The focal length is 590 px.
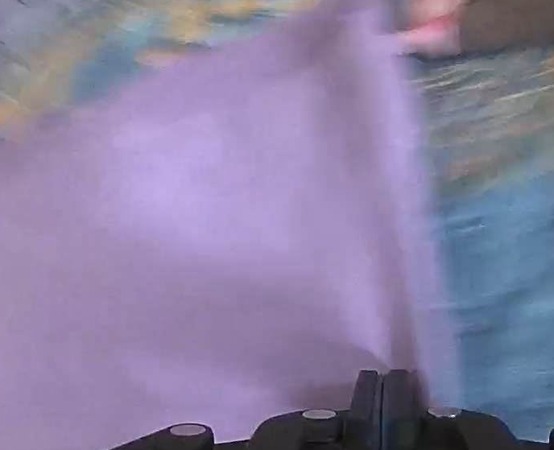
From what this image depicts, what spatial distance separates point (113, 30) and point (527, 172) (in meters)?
0.439

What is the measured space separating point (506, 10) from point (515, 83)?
0.156 ft

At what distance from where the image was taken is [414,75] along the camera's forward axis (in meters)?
0.283

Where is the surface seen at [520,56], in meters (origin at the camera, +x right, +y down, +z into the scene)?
(0.114, -0.082, 0.262)

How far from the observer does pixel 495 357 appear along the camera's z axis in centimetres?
17.5

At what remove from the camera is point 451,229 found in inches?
8.40

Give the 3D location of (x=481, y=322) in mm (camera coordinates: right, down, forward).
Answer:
(66, 32, 184)

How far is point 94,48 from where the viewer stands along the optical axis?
52.4 centimetres

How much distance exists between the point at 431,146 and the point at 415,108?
2.9 cm

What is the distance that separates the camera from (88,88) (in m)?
0.461

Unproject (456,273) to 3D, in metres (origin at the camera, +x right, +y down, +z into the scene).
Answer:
(0.062, 0.017, 0.200)

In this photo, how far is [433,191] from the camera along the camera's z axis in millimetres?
229

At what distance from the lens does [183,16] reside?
0.474m

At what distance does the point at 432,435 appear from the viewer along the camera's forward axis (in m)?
0.094

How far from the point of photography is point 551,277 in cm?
18.3
